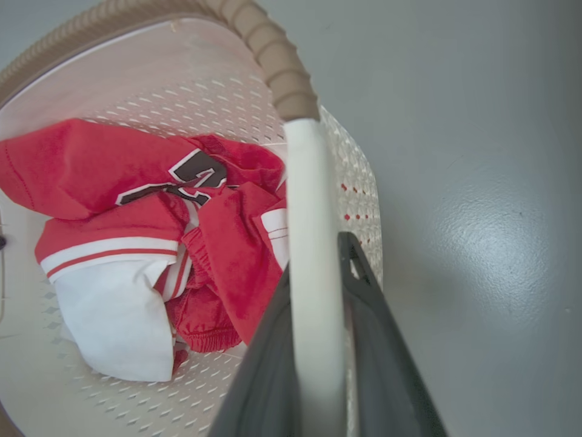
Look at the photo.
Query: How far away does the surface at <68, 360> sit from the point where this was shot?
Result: 234 mm
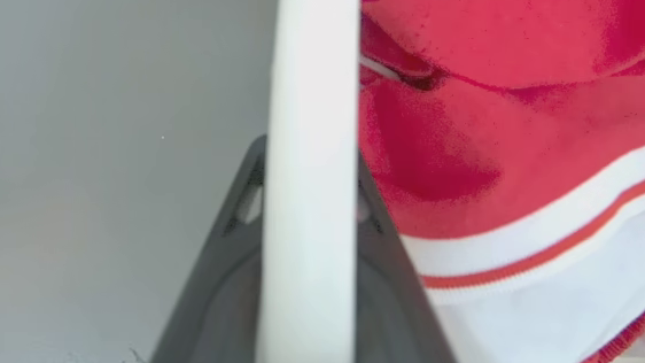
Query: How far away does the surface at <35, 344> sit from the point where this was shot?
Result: 294 mm
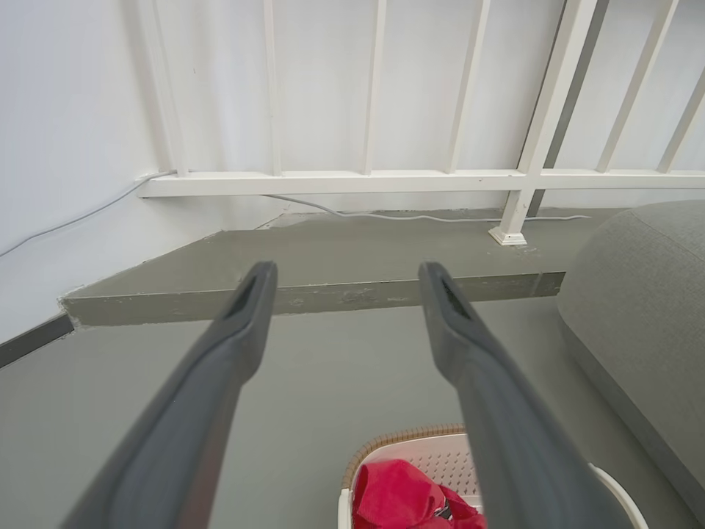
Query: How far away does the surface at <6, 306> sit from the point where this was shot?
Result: 570 mm
